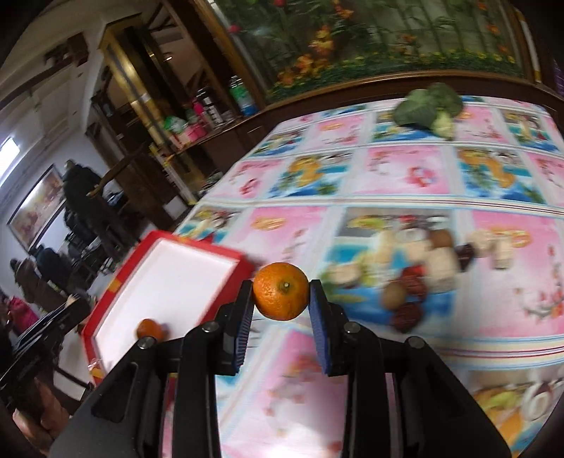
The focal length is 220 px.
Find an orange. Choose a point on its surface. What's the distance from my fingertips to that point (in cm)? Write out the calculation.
Where the fingertips would meet: at (281, 292), depth ≈ 12.9 cm
Orange: at (281, 286), depth ≈ 10.6 cm
Ahead = object depth − fingertip depth = 10.6 − 12.9 = -2.3 cm
Right of the fingertips ≈ 0.0 cm
Down from the fingertips ≈ -0.9 cm
Distance = √(ahead² + right² + down²) = √((-2.3)² + 0.0² + (-0.9)²) = 2.5 cm
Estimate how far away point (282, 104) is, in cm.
116.5
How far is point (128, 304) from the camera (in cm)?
27.5
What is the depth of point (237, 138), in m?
1.366
